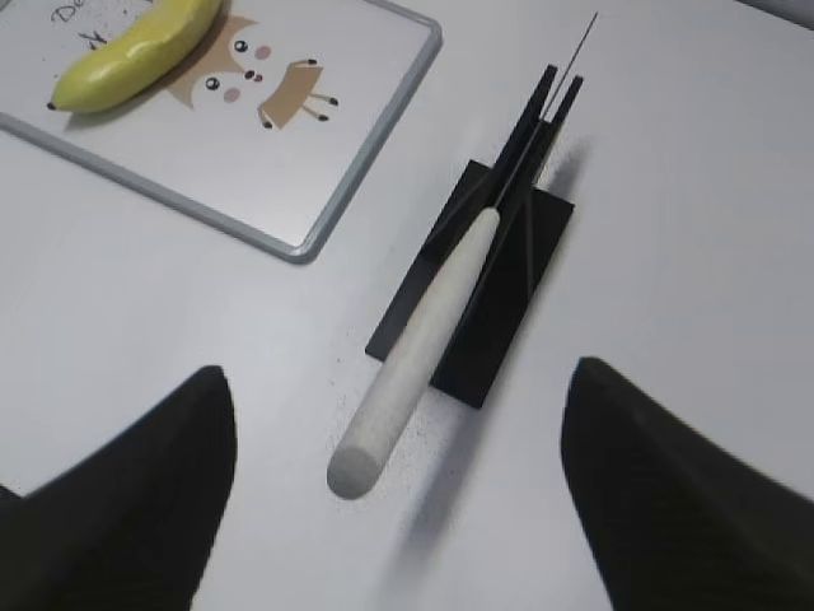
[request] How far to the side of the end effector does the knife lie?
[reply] Right by 1.0 cm.
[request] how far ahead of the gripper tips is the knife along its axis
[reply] 10.8 cm.
